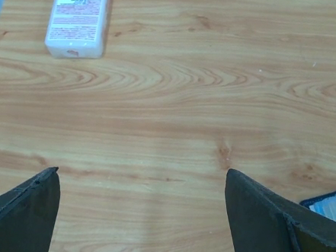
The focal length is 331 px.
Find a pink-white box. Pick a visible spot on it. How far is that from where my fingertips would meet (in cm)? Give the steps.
Where the fingertips would meet: at (141, 175), depth ≈ 14.9 cm
Pink-white box: at (77, 5), depth ≈ 42.1 cm
Forward = object depth - fingertip depth = 42.1 - 14.9 = 27.2 cm
Right of the fingertips ≈ -8.5 cm
Down from the fingertips ≈ -18.5 cm
Distance = √(forward² + right² + down²) = √(27.2² + (-8.5)² + (-18.5)²) = 34.0 cm
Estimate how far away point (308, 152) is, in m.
0.360
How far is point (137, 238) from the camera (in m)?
0.347
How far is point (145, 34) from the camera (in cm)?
43.0
